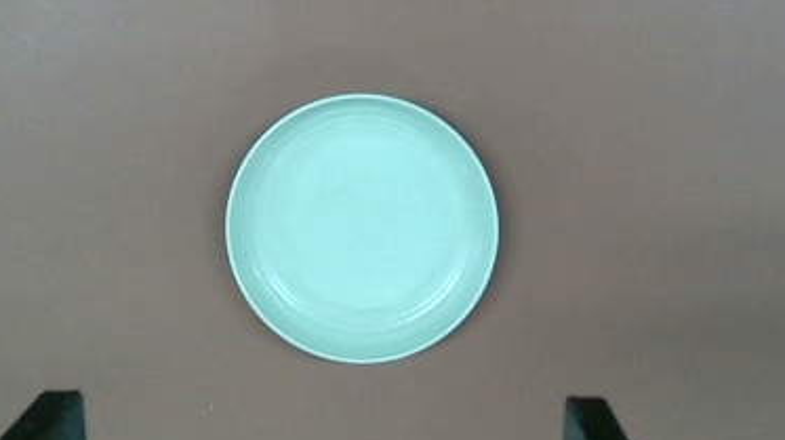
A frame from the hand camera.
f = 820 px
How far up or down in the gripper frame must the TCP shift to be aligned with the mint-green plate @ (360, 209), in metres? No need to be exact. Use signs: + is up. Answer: -0.06
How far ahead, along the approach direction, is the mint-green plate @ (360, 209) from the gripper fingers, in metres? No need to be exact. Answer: 0.44
